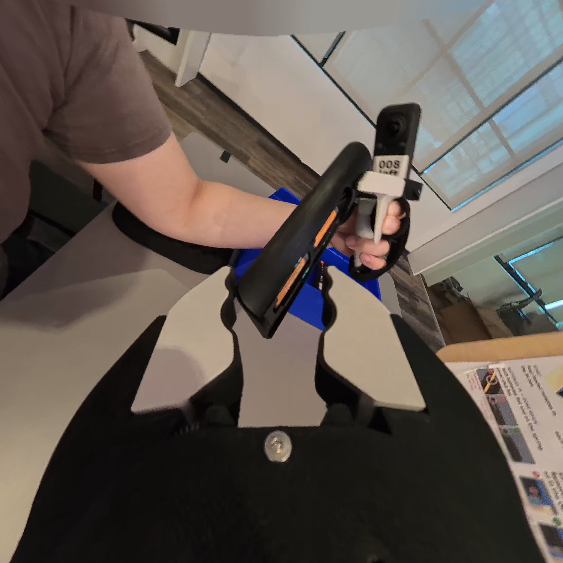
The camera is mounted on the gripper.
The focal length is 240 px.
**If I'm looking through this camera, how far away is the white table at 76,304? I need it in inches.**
10.7 inches

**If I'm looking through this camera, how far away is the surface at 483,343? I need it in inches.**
16.4 inches

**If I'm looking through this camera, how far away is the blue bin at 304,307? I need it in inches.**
17.0 inches

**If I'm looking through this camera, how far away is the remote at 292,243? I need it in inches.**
5.4 inches

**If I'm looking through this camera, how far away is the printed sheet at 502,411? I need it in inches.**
13.7 inches

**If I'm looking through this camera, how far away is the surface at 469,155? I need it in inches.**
99.8 inches

